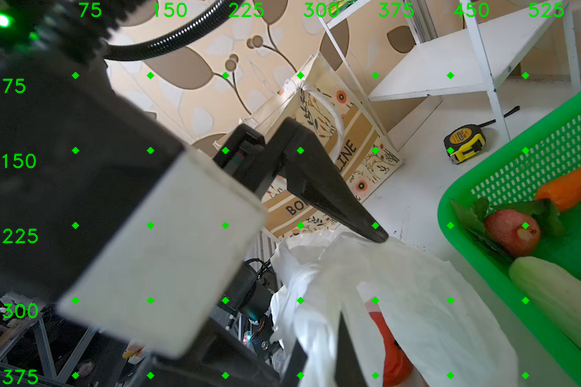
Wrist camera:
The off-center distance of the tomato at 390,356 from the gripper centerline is 0.019 metres right.
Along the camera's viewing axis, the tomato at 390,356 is 0.065 metres out.
